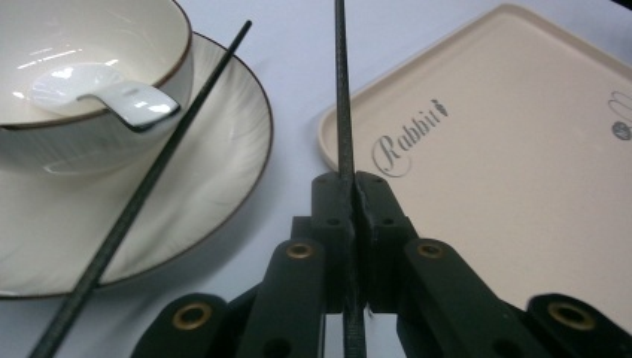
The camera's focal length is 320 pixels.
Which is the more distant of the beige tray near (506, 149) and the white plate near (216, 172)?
beige tray
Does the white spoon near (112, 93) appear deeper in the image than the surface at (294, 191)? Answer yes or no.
No
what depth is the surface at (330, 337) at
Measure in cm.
15.7
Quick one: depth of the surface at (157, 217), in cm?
16.9
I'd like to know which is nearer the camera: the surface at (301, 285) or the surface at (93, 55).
surface at (301, 285)
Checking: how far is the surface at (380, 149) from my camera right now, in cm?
23.2
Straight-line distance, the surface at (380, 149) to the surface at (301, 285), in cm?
18.2
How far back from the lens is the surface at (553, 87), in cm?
32.9
